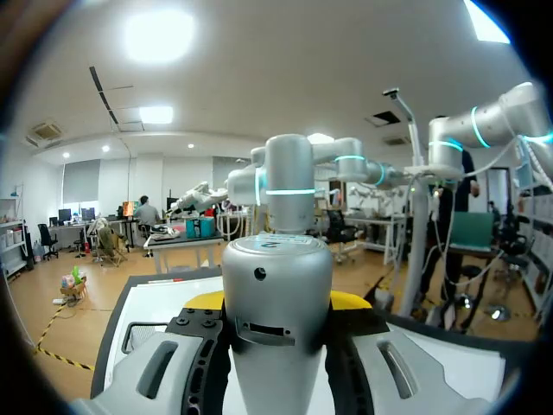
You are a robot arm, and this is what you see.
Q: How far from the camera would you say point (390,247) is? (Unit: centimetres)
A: 272.9 centimetres, roughly.
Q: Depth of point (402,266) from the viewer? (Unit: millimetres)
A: It's roughly 2408 millimetres from the lens.
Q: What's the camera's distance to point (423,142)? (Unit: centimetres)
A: Point (423,142) sits about 322.4 centimetres away.
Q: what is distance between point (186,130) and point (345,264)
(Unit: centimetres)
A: My estimate is 405.9 centimetres.
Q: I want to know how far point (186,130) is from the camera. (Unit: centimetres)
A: It's about 324.5 centimetres away.
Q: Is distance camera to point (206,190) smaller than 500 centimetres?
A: Yes.
